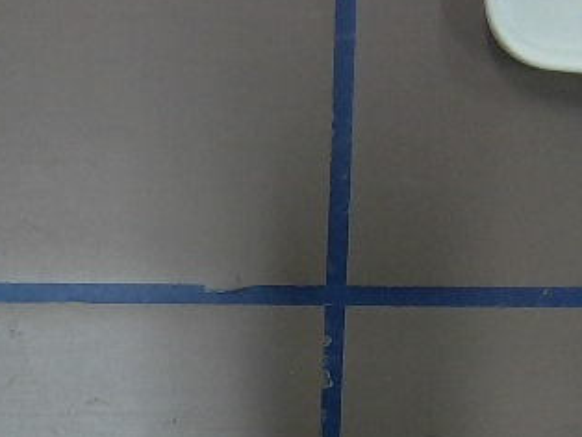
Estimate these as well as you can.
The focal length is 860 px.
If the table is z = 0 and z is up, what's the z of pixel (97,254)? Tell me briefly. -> Measured up from the table, pixel (97,254) is at 0.0cm.
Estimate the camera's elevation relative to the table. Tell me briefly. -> The camera is 42.2cm above the table.
